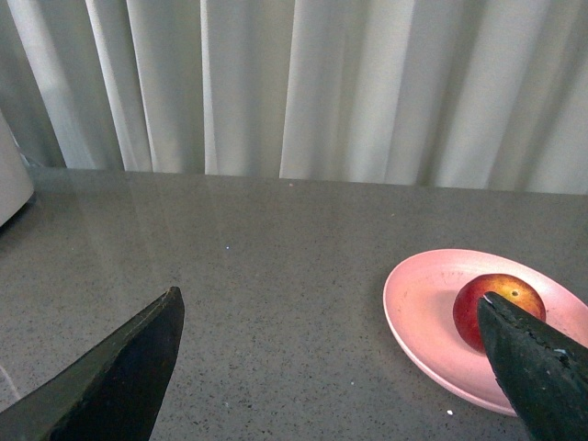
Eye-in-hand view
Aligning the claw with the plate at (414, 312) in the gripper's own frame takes 5.1 in to the right and 8.9 in down.
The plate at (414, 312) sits 13.8 in from the gripper's fingertips.
